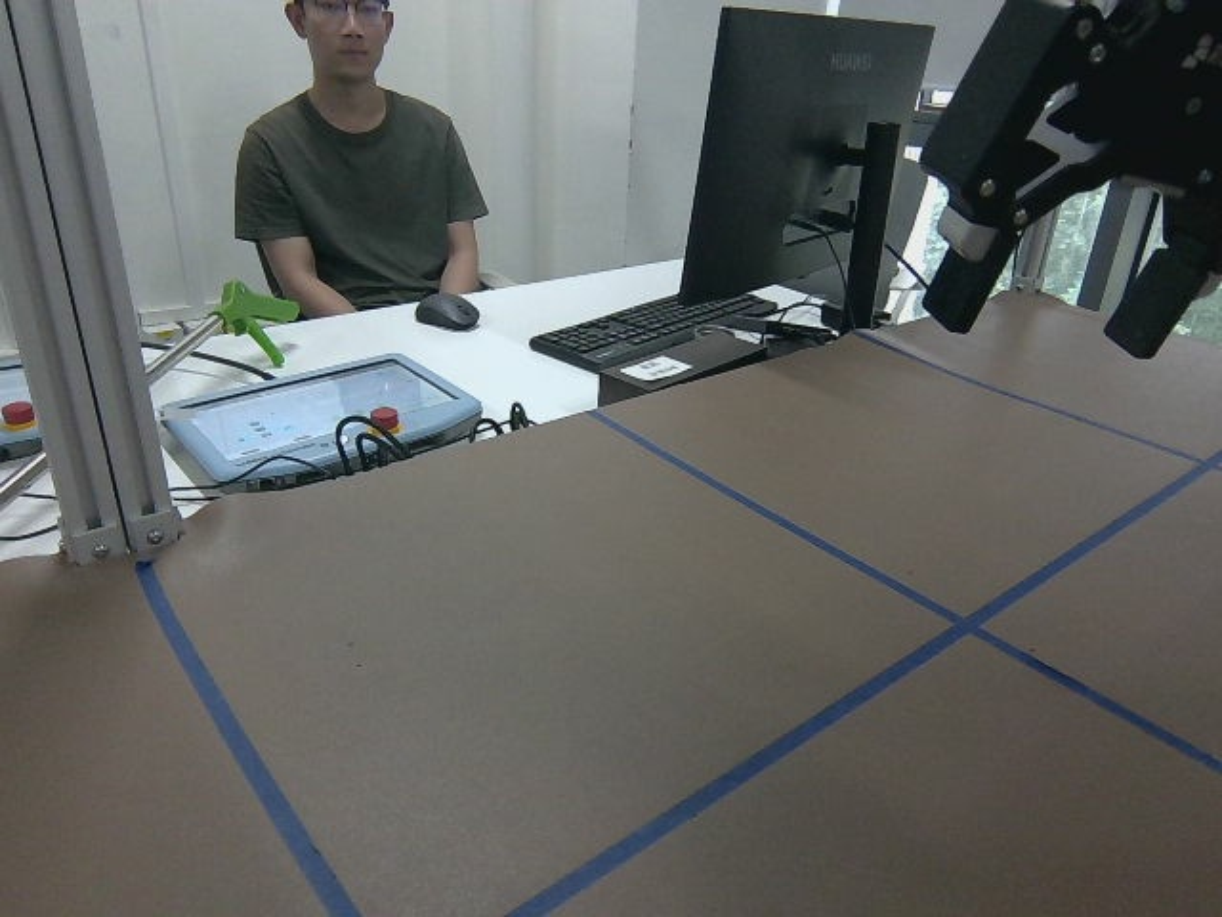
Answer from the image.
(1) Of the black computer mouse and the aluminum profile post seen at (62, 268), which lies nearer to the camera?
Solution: aluminum profile post
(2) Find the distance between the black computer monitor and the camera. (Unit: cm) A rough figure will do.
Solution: 107
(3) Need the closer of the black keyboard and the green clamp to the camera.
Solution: green clamp
